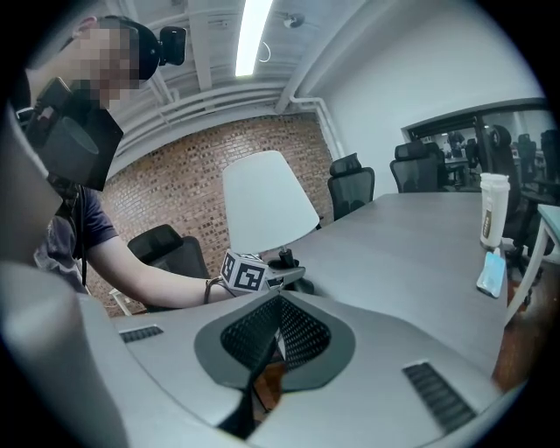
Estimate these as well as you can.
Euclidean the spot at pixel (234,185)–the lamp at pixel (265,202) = 6.8 cm
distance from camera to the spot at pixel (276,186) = 21.4 cm
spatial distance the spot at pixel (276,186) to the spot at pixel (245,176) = 5.6 cm
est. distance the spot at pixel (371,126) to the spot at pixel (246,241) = 212.5 cm
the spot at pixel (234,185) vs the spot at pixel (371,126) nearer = The spot at pixel (234,185)
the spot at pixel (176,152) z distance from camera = 148.5 cm
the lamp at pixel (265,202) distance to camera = 20.9 cm
